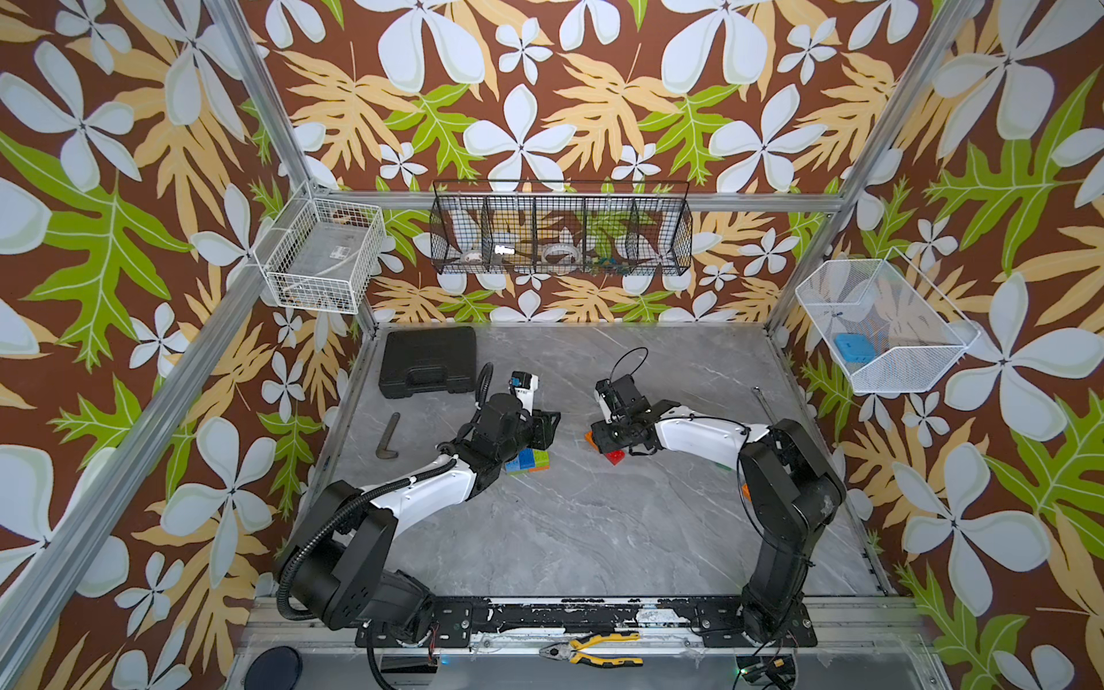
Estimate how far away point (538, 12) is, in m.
0.699
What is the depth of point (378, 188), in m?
0.940
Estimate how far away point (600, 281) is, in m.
1.163
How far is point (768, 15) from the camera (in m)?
0.705
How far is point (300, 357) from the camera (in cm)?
93.1
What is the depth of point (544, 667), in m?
0.718
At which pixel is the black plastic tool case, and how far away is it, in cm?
(410, 362), 105.5 cm
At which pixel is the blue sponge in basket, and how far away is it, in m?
(855, 348), 0.824 m
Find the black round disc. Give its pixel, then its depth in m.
(278, 667), 0.697 m
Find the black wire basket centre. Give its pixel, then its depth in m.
(616, 227), 0.986 m
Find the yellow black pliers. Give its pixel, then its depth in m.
(568, 650), 0.722 m
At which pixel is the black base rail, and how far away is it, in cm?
(677, 622), 76.9 cm
